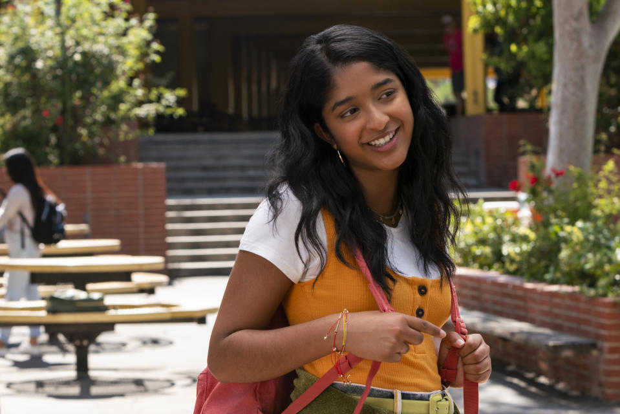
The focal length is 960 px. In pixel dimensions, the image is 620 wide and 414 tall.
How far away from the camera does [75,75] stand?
1330 cm

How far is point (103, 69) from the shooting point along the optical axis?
13367mm

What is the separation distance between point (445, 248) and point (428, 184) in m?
0.16

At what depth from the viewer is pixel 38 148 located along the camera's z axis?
1338cm

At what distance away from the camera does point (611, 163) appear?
29.6 ft

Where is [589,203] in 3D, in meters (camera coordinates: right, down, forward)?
(2.39, -0.03, 8.16)

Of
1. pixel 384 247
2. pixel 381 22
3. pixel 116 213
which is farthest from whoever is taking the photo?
pixel 381 22

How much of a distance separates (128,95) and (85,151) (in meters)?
1.02

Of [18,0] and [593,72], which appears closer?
[593,72]

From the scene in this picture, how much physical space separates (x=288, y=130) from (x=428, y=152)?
37cm

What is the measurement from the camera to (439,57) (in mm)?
40406

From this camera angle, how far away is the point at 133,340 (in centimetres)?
845

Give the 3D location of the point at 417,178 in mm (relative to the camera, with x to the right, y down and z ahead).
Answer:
(258, -69, 2283)

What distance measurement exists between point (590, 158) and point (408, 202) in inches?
283

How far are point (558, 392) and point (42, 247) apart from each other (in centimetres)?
517

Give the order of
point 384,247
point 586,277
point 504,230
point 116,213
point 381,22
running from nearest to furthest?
point 384,247
point 586,277
point 504,230
point 116,213
point 381,22

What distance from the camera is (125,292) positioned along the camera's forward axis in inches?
340

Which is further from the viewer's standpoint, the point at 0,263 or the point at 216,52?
the point at 216,52

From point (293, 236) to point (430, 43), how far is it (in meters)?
32.5

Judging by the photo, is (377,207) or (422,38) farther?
(422,38)

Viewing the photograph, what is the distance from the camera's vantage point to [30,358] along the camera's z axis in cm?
768

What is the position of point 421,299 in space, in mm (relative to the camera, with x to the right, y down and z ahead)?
(243, 202, 2080)

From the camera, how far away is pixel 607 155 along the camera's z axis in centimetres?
1317
